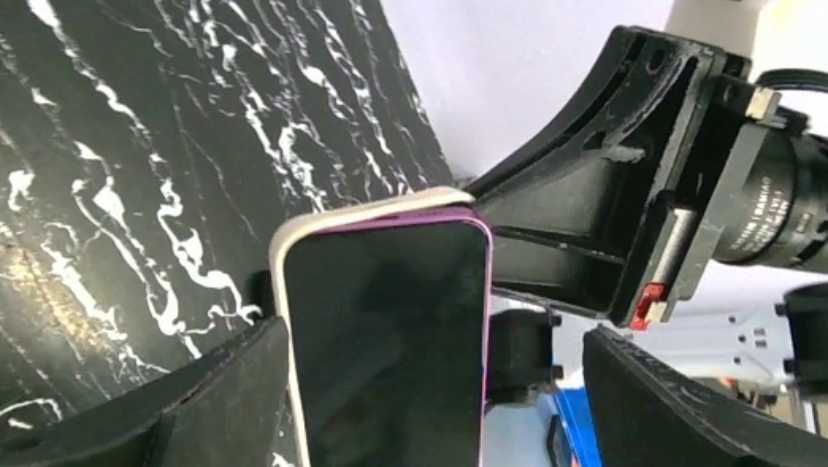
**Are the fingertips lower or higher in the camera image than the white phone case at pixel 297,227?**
lower

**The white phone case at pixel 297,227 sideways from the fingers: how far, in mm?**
45 mm to the left

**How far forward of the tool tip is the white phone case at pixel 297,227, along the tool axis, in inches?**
approx. 1.9 in

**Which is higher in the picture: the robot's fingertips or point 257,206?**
point 257,206

